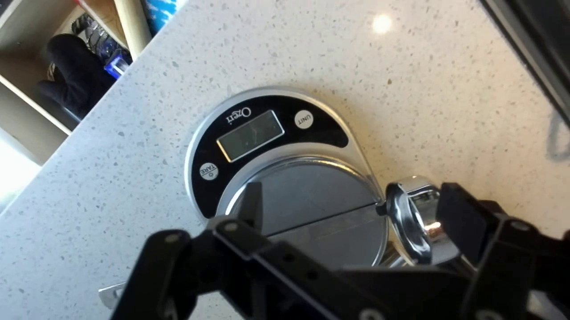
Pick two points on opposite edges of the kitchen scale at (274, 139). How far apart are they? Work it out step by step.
Real span ~ 16.5 cm
Edges: (193, 135), (381, 202)
Apparent span = sqrt((381 - 193)**2 + (202 - 135)**2) = 200 px
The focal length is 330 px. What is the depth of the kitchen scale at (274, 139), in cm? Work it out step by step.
Distance = focal length * real span / apparent span = 330 * 16.5 / 200 = 27.2 cm
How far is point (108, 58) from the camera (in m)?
0.85
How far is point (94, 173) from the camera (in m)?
0.29
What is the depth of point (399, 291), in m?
0.09
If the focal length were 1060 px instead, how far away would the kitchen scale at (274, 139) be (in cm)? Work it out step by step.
Distance = focal length * real span / apparent span = 1060 * 16.5 / 200 = 87.5 cm
